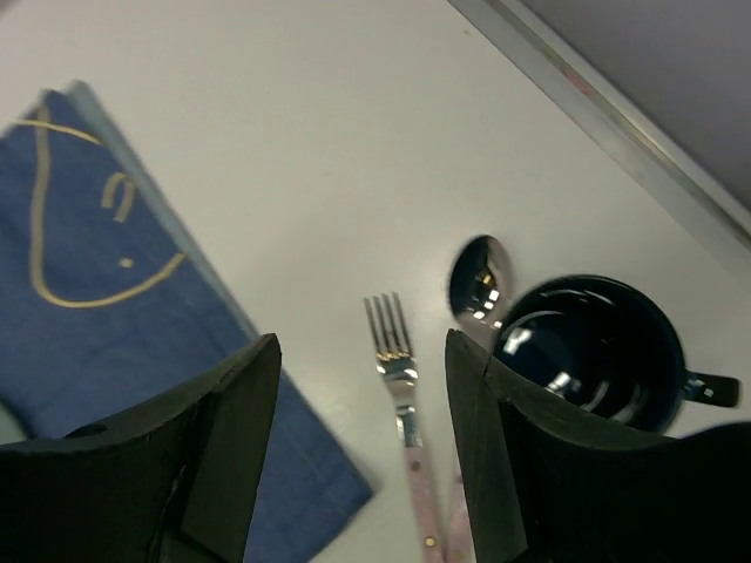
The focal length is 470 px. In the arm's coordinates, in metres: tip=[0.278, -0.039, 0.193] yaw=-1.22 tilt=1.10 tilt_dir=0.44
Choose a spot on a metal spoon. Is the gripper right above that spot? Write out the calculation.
Metal spoon: at (482, 279)
Where the gripper would land: (414, 368)
Offset right in the picture ~ 0.047 m
Offset up in the picture ~ 0.053 m
Picture right, in the arm's axes = (cos(yaw), sin(yaw)) = (cos(-1.22), sin(-1.22)) = (0.344, -0.939)
Picture up, in the arm's axes = (-sin(yaw), cos(yaw)) = (0.939, 0.344)
Move = offset right * picture right + offset up * picture up = 0.047 * (0.344, -0.939) + 0.053 * (0.939, 0.344) = (0.066, -0.026) m
Goal = tip + move = (0.278, -0.039) + (0.066, -0.026) = (0.344, -0.065) m
Length of the move = sqrt(0.066**2 + (-0.026)**2) = 0.071 m
Lined up (within 0.02 m)? 0.071 >= 0.02, so no
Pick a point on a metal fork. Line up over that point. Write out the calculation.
Metal fork: at (398, 365)
Where the gripper would land: (414, 368)
Offset right in the picture ~ -0.010 m
Offset up in the picture ~ 0.002 m
Picture right, in the arm's axes = (cos(yaw), sin(yaw)) = (cos(-1.22), sin(-1.22)) = (0.344, -0.939)
Picture up, in the arm's axes = (-sin(yaw), cos(yaw)) = (0.939, 0.344)
Move = offset right * picture right + offset up * picture up = -0.010 * (0.344, -0.939) + 0.002 * (0.939, 0.344) = (-0.002, 0.010) m
Goal = tip + move = (0.278, -0.039) + (-0.002, 0.010) = (0.276, -0.029) m
Length of the move = sqrt((-0.002)**2 + 0.010**2) = 0.010 m
Already lined up (within 0.02 m)? 0.010 < 0.02, so yes
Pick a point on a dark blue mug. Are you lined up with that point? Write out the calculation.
Dark blue mug: at (591, 352)
Where the gripper would land: (414, 368)
Offset right in the picture ~ 0.111 m
Offset up in the picture ~ 0.006 m
Picture right, in the arm's axes = (cos(yaw), sin(yaw)) = (cos(-1.22), sin(-1.22)) = (0.344, -0.939)
Picture up, in the arm's axes = (-sin(yaw), cos(yaw)) = (0.939, 0.344)
Move = offset right * picture right + offset up * picture up = 0.111 * (0.344, -0.939) + 0.006 * (0.939, 0.344) = (0.044, -0.102) m
Goal = tip + move = (0.278, -0.039) + (0.044, -0.102) = (0.322, -0.141) m
Length of the move = sqrt(0.044**2 + (-0.102)**2) = 0.111 m
Lined up (within 0.02 m)? 0.111 >= 0.02, so no
